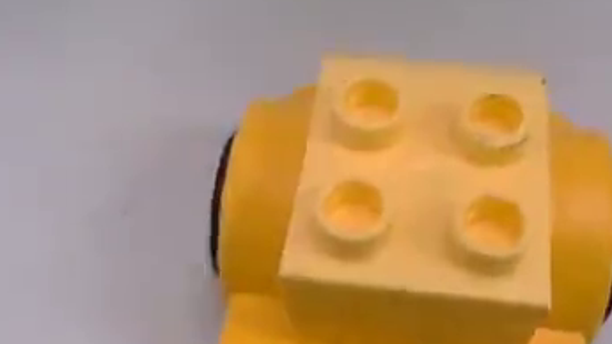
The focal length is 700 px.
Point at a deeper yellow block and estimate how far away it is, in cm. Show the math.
Pixel: (417, 234)
Opposite edges: (295, 195), (549, 221)
Apparent span = sqrt((549 - 295)^2 + (221 - 195)^2) = 255 px
Real span ≈ 3.2 cm
Distance from the camera = focal length * real span / apparent span = 700 * 3.2 / 255 = 8.8 cm
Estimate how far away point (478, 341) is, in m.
0.088
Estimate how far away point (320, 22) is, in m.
0.158
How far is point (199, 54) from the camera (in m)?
0.152
